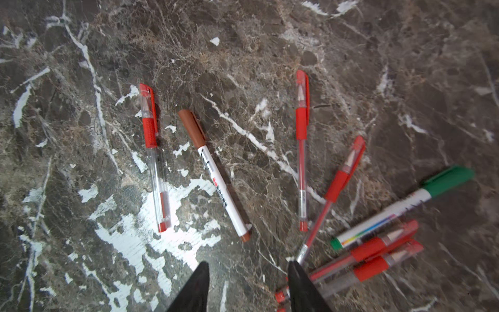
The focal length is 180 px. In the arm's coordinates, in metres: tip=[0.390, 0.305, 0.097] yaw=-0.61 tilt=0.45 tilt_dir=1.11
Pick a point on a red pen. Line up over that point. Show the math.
Red pen: pixel (302, 78)
Spot straight below the gripper: (252, 205)
Error right in the picture ≈ 0.051 m
Error up in the picture ≈ 0.122 m
Picture right, in the arm's axes = (cos(yaw), sin(yaw)) = (cos(-0.61), sin(-0.61)) = (0.820, -0.573)
Picture up, in the arm's axes = (-sin(yaw), cos(yaw)) = (0.573, 0.820)
Move = error right · picture right + error up · picture up = 0.051 · (0.820, -0.573) + 0.122 · (0.573, 0.820) = (0.112, 0.071) m
New position = tip + move = (0.390, 0.305) + (0.112, 0.071) = (0.502, 0.376) m
Distance to move = √(0.112² + 0.071²) = 0.133 m
Lined up before the move (within 0.02 m)? 0.133 ≥ 0.02, so no
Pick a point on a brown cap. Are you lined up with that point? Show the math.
Brown cap: pixel (191, 124)
Spot straight below the gripper: (252, 205)
Error right in the picture ≈ -0.063 m
Error up in the picture ≈ 0.080 m
Picture right, in the arm's axes = (cos(yaw), sin(yaw)) = (cos(-0.61), sin(-0.61)) = (0.820, -0.573)
Picture up, in the arm's axes = (-sin(yaw), cos(yaw)) = (0.573, 0.820)
Move = error right · picture right + error up · picture up = -0.063 · (0.820, -0.573) + 0.080 · (0.573, 0.820) = (-0.006, 0.102) m
New position = tip + move = (0.390, 0.305) + (-0.006, 0.102) = (0.384, 0.407) m
Distance to move = √((-0.006)² + 0.102²) = 0.102 m
Lined up (within 0.02 m)? 0.102 ≥ 0.02, so no
